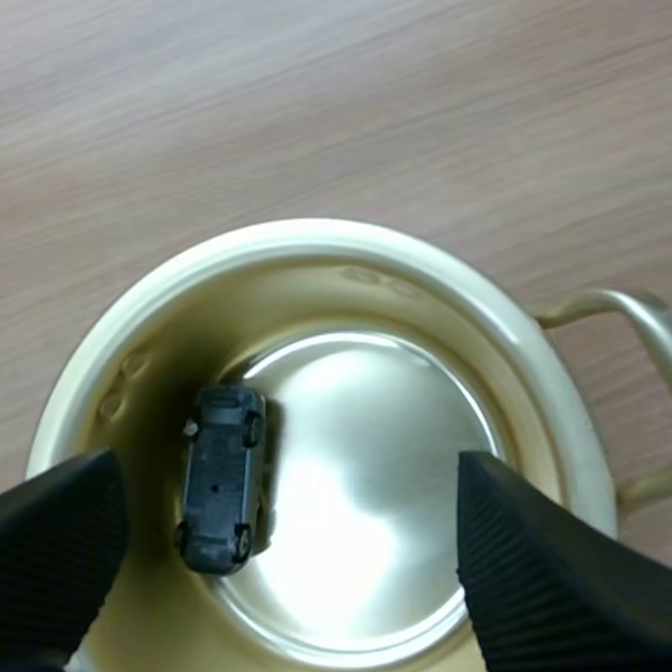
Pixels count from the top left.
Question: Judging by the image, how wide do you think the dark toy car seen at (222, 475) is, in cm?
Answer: 2.8 centimetres

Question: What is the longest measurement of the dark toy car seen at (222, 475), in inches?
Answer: 2.6 inches

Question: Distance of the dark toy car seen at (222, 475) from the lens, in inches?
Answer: 8.5 inches

